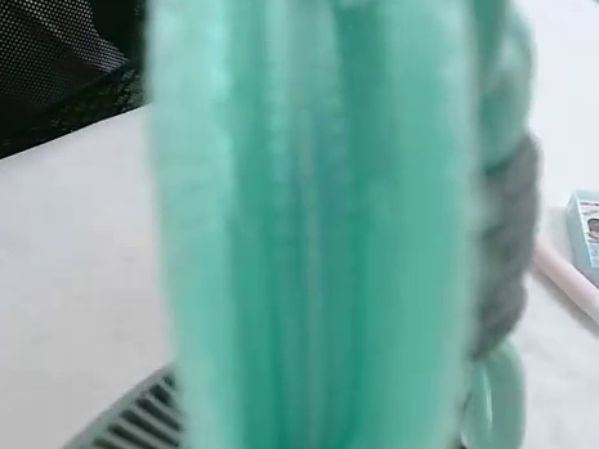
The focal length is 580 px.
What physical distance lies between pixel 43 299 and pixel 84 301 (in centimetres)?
2.2

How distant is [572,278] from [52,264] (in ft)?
0.820

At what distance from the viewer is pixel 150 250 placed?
0.297m

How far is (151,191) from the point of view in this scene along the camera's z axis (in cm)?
32.7

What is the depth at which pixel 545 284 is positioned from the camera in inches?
10.34

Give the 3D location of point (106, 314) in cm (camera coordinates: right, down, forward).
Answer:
(-9.2, 4.3, 27.4)

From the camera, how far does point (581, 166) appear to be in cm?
30.6

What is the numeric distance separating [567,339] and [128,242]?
0.212 metres

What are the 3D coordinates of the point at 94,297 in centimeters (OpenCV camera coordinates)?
(-10.0, 3.6, 28.1)

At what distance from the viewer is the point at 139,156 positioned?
13.70 inches

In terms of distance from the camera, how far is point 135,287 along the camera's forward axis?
0.283m

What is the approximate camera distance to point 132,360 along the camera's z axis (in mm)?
256

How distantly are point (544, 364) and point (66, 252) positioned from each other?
234mm

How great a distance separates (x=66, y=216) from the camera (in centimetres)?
32.0

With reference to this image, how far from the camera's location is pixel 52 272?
29.5 centimetres

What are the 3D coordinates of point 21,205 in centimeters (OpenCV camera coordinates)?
(-16.0, -1.1, 33.0)

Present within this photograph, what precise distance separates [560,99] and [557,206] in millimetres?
86

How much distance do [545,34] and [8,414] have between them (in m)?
0.378
